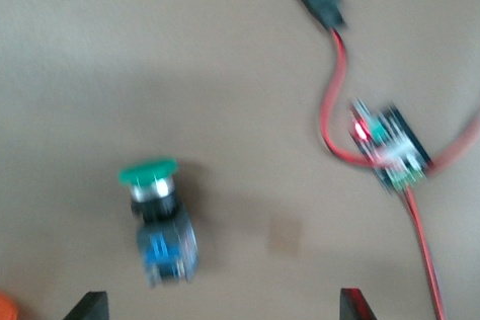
gripper-frame offset to the lone green button @ 158,225? 0.050 metres left, then 0.006 metres up, then 0.090 metres forward.
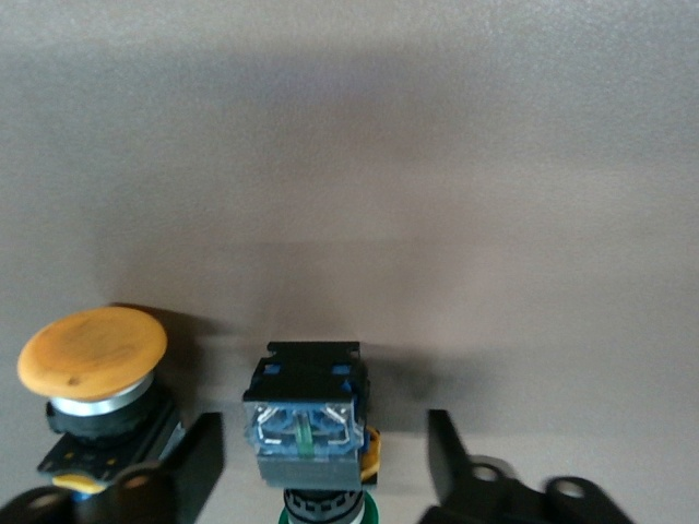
gripper-frame offset to the orange-yellow button @ 94,352? 0.067 metres left, then 0.040 metres up, then 0.036 metres back.
